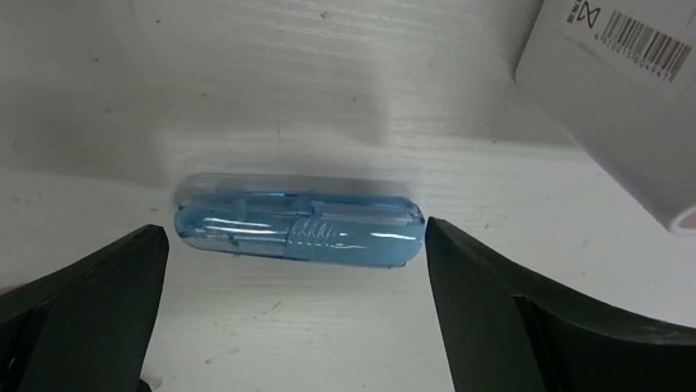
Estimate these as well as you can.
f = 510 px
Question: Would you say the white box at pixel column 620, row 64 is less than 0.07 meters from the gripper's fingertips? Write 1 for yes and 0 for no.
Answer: 0

